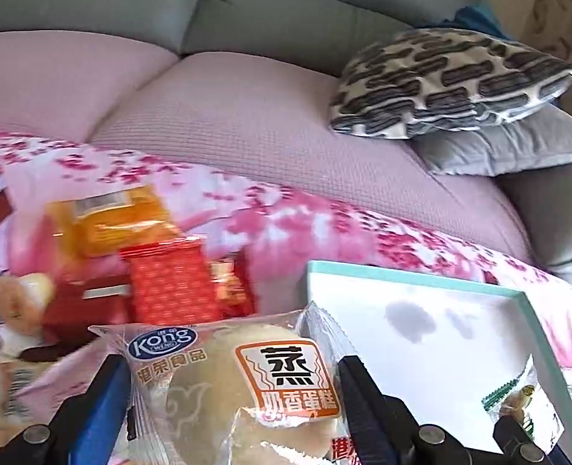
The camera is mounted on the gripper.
What's the z-distance of pixel [379, 456] from the camera?
A. 3.5 cm
B. 15.0 cm
C. 7.3 cm
=> C.
Which one is closer up, the steamed cake located at [250, 419] or pixel [172, 140]?
A. pixel [172, 140]
B. the steamed cake located at [250, 419]
=> B.
In three-dimensional space, how far apart are the steamed cake located at [250, 419] and pixel [507, 98]?
A. 108.1 cm
B. 57.0 cm
=> B.
Tell me how far it is between pixel [20, 68] and pixel [379, 456].
A. 43.5 cm
B. 81.6 cm
C. 153.0 cm
=> B.
Does the camera see pixel [20, 68] from a shorter distance than pixel [507, 98]?
A. No
B. Yes
=> A.
